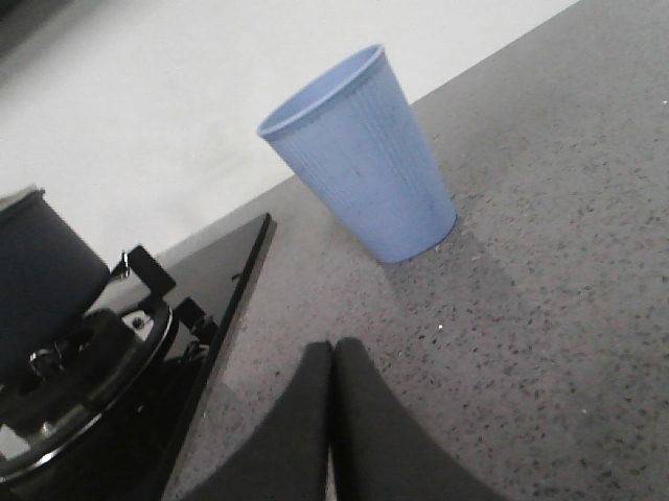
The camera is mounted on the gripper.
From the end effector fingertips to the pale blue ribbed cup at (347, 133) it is 15.9 centimetres.
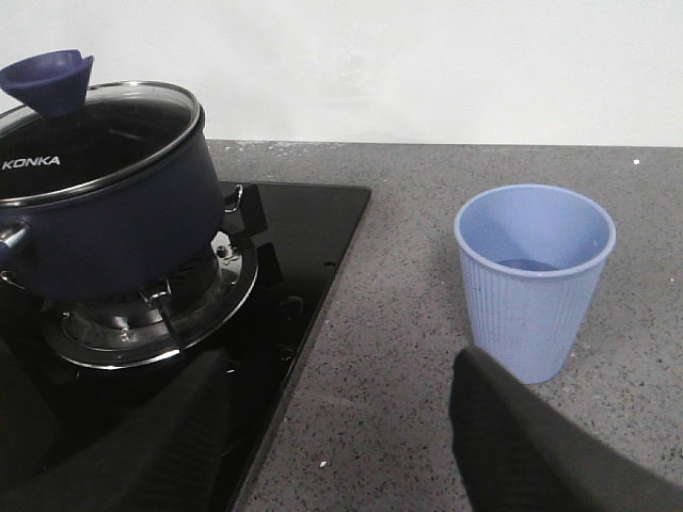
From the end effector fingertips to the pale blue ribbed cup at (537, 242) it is 24.7 centimetres.
